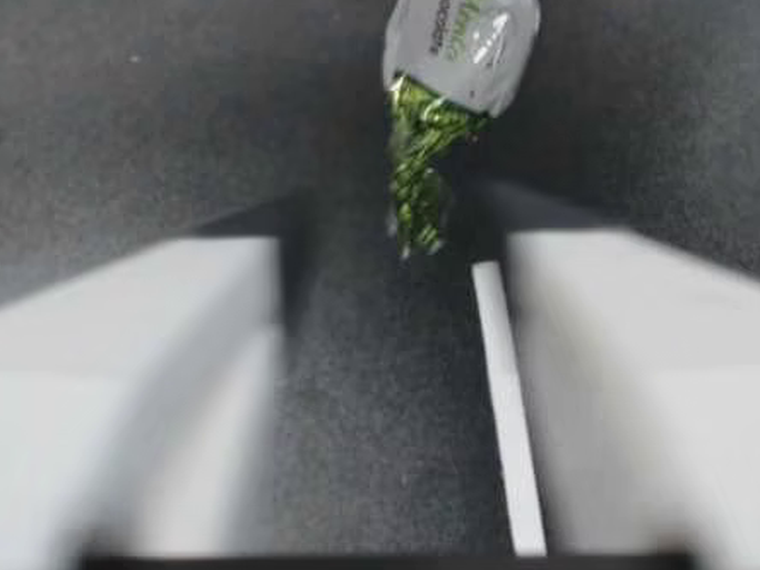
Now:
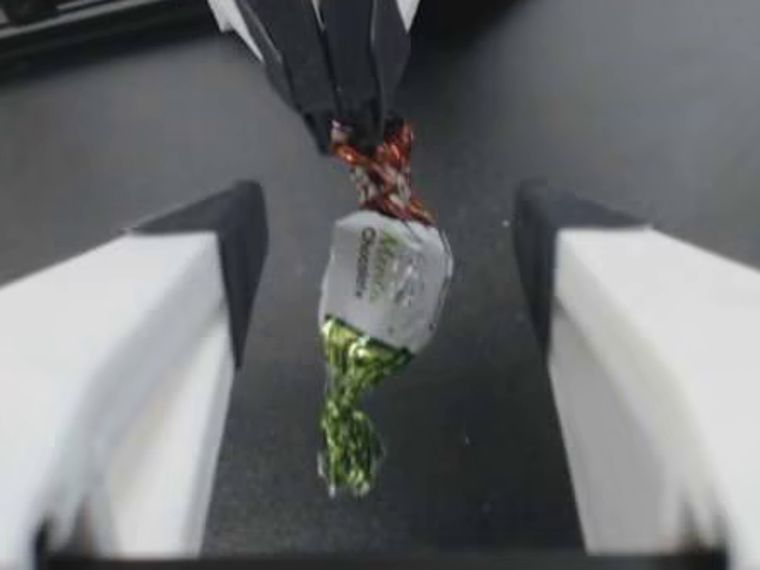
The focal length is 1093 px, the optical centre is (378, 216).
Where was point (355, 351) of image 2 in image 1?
[429, 114]
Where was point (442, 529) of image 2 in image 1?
[451, 227]
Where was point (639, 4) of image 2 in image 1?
out of view
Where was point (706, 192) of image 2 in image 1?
out of view
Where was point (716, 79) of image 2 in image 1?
out of view
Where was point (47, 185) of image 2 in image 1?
out of view
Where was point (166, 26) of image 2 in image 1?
out of view
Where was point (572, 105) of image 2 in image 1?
out of view
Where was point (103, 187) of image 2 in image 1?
out of view
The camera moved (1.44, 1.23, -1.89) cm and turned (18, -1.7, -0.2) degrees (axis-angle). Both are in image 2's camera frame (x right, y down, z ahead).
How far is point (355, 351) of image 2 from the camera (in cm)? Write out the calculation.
In image 1: (429, 114)
Lens distortion: small
Corrected for the turn = (429, 114) rotated by (-18, 1.7, 0.2) degrees = (463, 462)
Disparity in y = 462 - 351 = 111 px
Pixels from centre = 462 - 216 = 246 px
Depth = (focal length × move down - pixels from centre × move ahead) / disparity = (1093 × 1.23 - 246 × (-1.89)) / 111 = (1344.39 - (-464.94)) / 111 = 1809.33 / 111 = 16.3 cm
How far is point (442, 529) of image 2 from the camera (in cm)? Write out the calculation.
In image 1: (451, 227)
Lens distortion: small
Corrected for the turn = (451, 227) rotated by (-18, 1.7, 0.2) degrees = (488, 584)
Disparity in y = 584 - 529 = 55 px
Pixels from centre = 584 - 216 = 368 px
Depth = (focal length × move down - pixels from centre × move ahead) / disparity = (1093 × 1.23 - 368 × (-1.89)) / 55 = (1344.39 - (-695.52)) / 55 = 2039.91 / 55 = 37.1 cm
